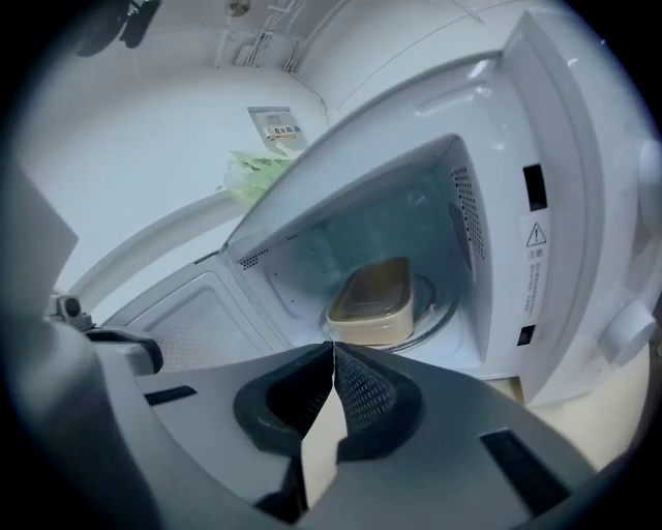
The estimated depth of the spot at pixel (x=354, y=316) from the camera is 181mm.
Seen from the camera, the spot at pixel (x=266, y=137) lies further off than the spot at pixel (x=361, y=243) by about 589mm.
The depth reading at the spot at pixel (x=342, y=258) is 444mm.
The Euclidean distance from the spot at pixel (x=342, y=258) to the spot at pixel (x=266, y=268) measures 234mm.
